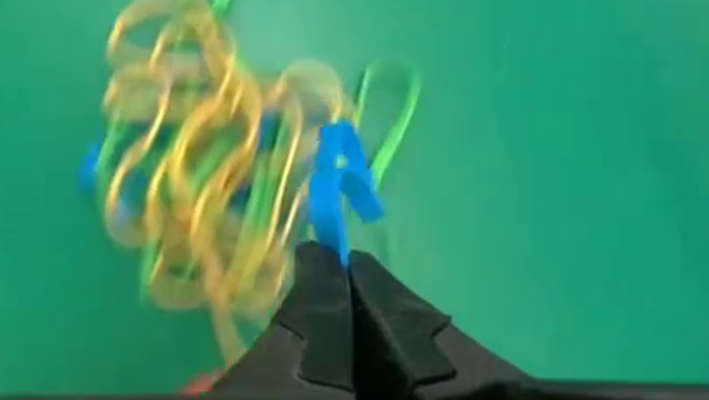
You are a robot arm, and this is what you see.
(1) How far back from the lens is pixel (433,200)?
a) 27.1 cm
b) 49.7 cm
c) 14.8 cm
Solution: a
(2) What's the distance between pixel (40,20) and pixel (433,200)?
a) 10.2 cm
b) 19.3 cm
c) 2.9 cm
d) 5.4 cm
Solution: b
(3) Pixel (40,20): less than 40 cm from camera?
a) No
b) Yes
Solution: b
